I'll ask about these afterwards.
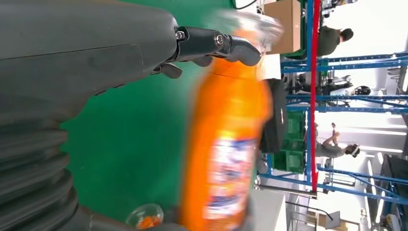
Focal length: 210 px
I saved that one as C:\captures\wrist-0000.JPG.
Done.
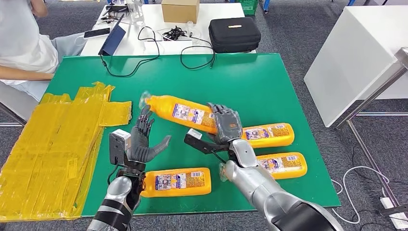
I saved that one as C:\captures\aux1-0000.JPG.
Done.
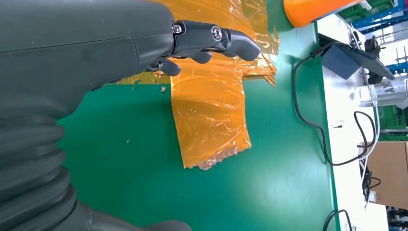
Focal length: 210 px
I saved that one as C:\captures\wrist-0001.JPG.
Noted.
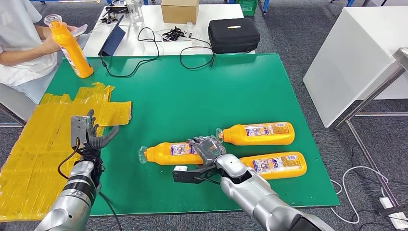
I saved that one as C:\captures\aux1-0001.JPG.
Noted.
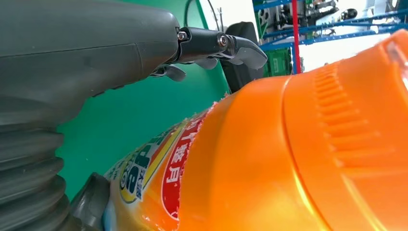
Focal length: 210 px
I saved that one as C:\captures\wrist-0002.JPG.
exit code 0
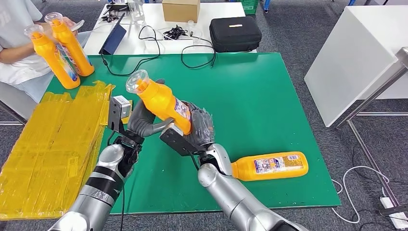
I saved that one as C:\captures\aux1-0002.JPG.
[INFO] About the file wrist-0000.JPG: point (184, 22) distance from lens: 16.7 in
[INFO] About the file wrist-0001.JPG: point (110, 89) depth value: 7.4 in
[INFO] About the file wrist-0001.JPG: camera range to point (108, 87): 7.4 in
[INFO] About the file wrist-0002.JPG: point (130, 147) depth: 15.5 in
